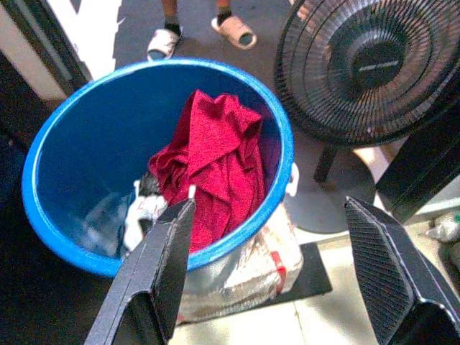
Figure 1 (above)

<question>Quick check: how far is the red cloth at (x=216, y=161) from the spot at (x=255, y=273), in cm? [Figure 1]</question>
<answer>27.1</answer>
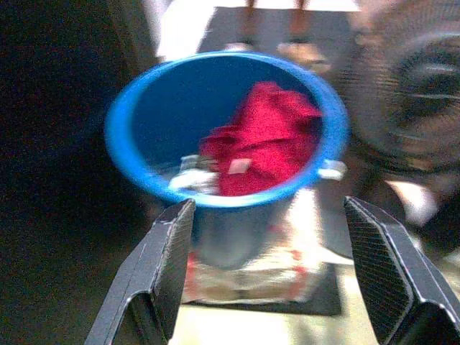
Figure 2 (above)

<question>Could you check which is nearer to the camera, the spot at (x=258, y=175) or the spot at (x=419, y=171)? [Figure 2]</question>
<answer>spot at (x=258, y=175)</answer>
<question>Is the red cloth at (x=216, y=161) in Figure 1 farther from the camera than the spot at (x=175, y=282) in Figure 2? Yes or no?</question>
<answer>yes</answer>
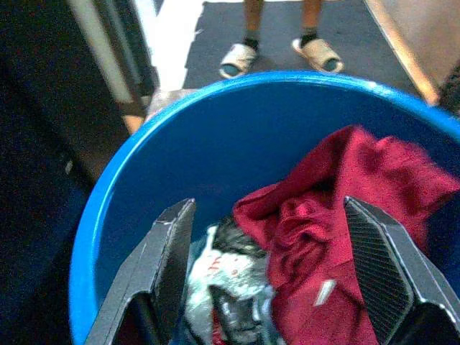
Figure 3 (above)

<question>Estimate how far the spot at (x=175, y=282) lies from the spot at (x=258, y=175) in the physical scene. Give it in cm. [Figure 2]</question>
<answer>36.8</answer>
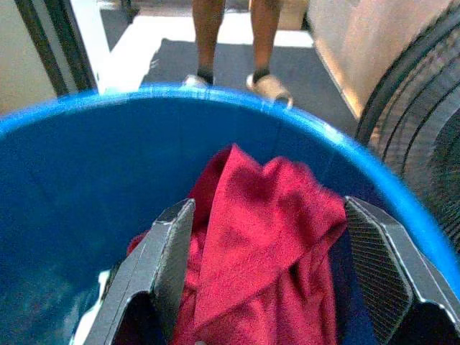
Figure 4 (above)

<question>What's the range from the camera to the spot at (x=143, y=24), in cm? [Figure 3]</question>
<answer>102.6</answer>
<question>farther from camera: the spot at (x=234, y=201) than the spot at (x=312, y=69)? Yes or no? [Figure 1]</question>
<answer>no</answer>
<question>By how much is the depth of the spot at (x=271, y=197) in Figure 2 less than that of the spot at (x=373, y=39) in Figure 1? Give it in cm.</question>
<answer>14.4</answer>
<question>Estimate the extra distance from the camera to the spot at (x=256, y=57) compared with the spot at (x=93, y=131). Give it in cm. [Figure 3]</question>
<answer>98.7</answer>
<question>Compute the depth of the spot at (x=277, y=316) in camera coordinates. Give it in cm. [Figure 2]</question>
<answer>78.9</answer>
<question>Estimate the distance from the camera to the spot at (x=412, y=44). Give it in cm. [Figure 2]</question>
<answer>48.2</answer>
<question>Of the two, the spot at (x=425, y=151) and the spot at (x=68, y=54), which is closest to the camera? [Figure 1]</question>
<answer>spot at (x=425, y=151)</answer>
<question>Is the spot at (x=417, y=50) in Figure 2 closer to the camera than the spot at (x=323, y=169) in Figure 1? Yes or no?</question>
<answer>yes</answer>
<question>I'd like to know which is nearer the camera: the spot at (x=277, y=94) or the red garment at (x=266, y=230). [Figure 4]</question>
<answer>red garment at (x=266, y=230)</answer>
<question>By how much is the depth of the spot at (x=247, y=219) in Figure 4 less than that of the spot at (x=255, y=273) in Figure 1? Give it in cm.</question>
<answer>36.8</answer>
